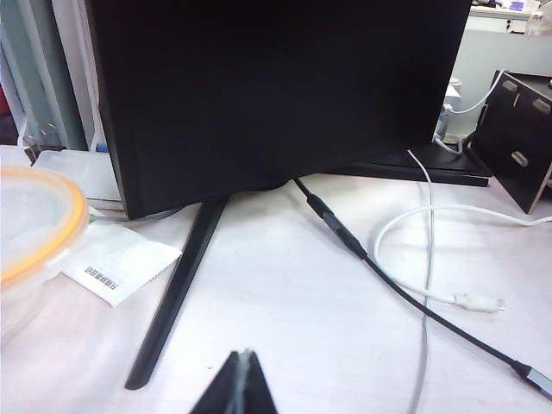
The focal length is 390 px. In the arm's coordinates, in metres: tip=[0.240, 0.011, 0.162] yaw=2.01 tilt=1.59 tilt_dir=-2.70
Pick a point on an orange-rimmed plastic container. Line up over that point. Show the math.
Orange-rimmed plastic container: pixel (34, 234)
Going straight down, the gripper lands: below the picture
Error right in the picture ≈ -0.141 m
Error up in the picture ≈ 0.139 m
Picture right, in the arm's axes = (cos(yaw), sin(yaw)) = (cos(2.01), sin(2.01)) = (-0.425, 0.905)
Picture up, in the arm's axes = (-sin(yaw), cos(yaw)) = (-0.905, -0.425)
Move = error right × picture right + error up × picture up = -0.141 × (-0.425, 0.905) + 0.139 × (-0.905, -0.425) = (-0.066, -0.187) m
New position = tip + move = (0.240, 0.011) + (-0.066, -0.187) = (0.174, -0.176) m
Distance to move = √((-0.066)² + (-0.187)²) = 0.198 m
Already lined up (within 0.02 m)? 0.198 ≥ 0.02, so no
